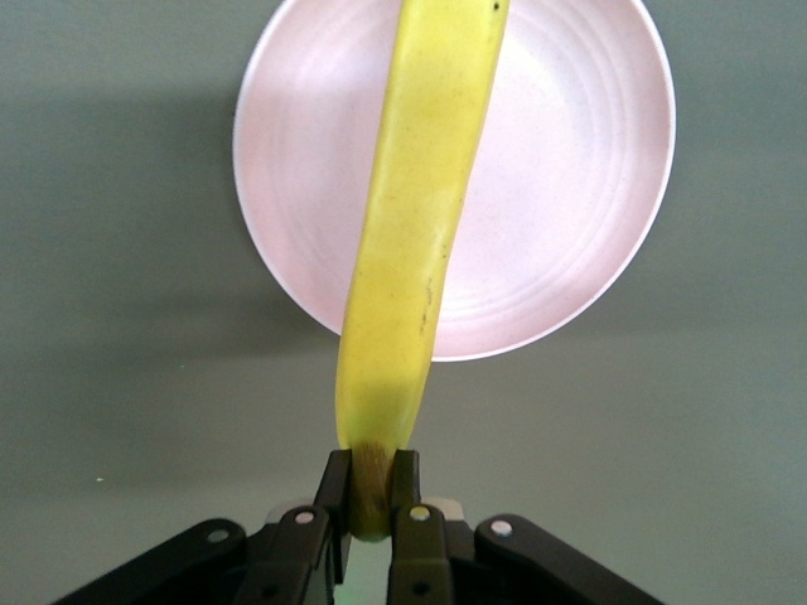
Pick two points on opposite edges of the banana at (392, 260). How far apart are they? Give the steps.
True size ≈ 3.0 cm
Endpoints: (358, 253), (445, 271)
Apparent size = √((445 - 358)² + (271 - 253)²) = 89 px
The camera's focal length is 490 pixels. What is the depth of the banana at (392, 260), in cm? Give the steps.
Distance from the camera = focal length × true size / apparent size = 490 × 3.0 / 89 = 16.5 cm
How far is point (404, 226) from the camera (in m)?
0.163
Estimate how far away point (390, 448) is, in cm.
17.0
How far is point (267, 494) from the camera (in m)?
0.342
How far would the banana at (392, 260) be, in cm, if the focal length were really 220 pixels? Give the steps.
Distance from the camera = focal length × true size / apparent size = 220 × 3.0 / 89 = 7.4 cm
